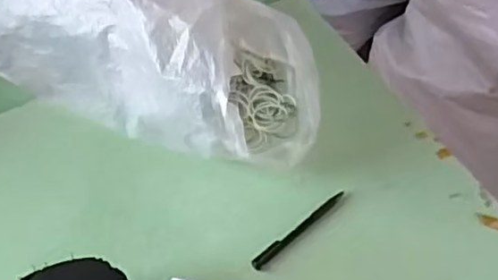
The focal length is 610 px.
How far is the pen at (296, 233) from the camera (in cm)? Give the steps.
Opposite edges: (253, 268), (343, 190)
Physical size across the view ≈ 13.4 cm
Size in pixels = √((343 − 253)² + (268 − 190)²) = 119 px
Distance = focal length × physical size ÷ size in pixels = 610 × 13.4 ÷ 119 = 68.7 cm
